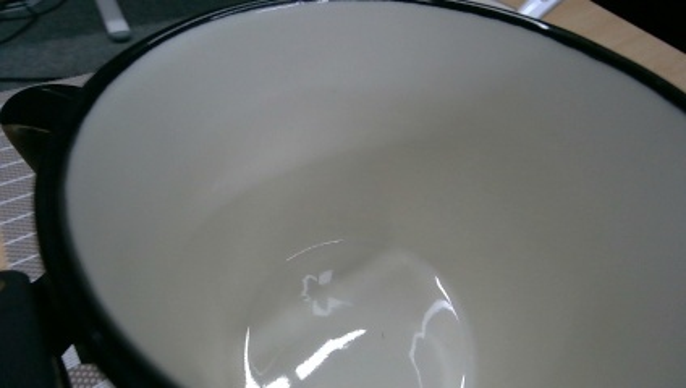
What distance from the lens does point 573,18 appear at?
1.391 feet

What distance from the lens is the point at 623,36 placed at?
1.362 feet

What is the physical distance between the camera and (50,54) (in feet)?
3.45

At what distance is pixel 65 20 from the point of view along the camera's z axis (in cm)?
114.7

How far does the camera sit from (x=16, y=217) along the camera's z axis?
0.18 m

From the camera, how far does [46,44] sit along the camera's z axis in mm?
1070

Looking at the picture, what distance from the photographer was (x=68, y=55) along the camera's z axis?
1.06 m
